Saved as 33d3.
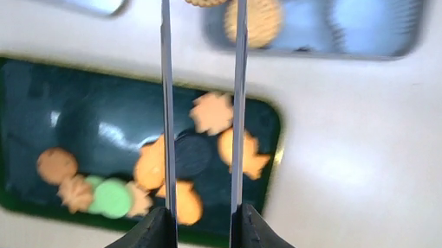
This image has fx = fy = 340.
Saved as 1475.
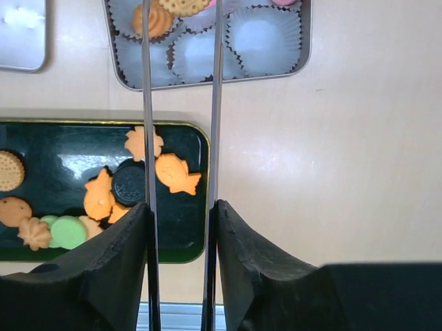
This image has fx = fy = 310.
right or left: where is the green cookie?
Left

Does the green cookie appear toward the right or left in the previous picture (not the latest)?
Left

